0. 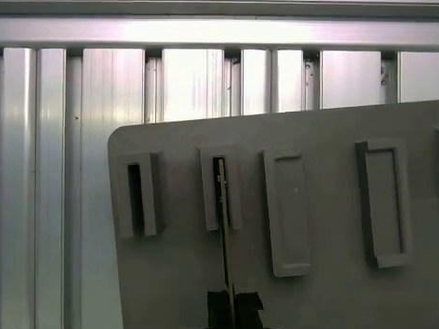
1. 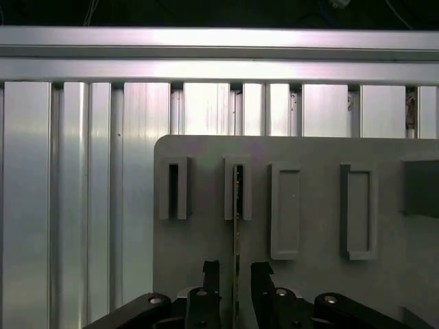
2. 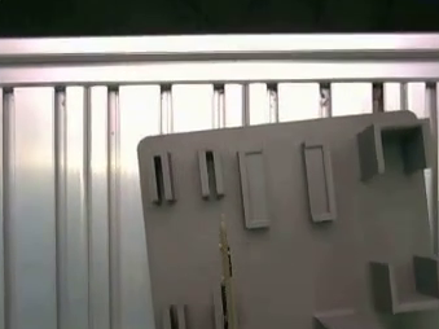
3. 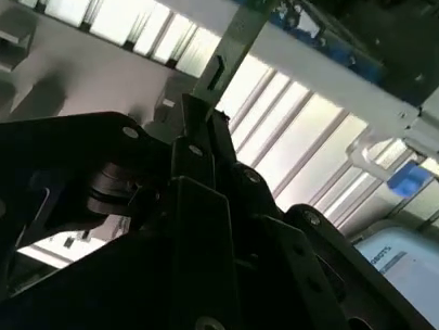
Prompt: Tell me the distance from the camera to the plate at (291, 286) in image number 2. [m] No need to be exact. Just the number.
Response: 0.37

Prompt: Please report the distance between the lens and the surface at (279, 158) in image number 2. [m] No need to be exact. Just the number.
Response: 0.38

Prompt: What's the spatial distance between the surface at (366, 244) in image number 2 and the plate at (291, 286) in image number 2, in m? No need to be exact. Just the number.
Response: 0.06

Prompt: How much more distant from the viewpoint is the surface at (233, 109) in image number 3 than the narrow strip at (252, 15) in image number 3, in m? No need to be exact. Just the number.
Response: 0.24

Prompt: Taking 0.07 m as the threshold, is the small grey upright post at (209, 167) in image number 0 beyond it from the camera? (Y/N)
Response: Y

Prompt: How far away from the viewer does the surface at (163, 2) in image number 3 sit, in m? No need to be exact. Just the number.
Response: 0.18

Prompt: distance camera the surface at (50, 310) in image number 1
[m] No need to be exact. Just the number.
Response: 0.18

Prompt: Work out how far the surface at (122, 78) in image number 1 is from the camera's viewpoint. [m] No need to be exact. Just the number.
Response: 0.18

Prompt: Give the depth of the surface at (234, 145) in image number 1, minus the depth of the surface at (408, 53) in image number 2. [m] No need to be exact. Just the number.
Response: -0.23

